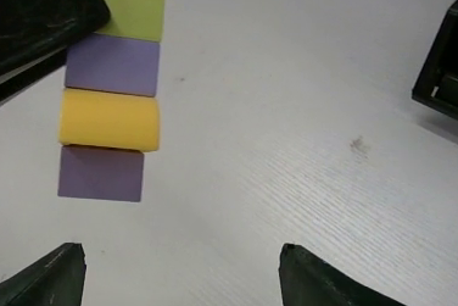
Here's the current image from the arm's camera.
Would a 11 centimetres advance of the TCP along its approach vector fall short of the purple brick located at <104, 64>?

no

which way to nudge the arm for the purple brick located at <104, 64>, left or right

left

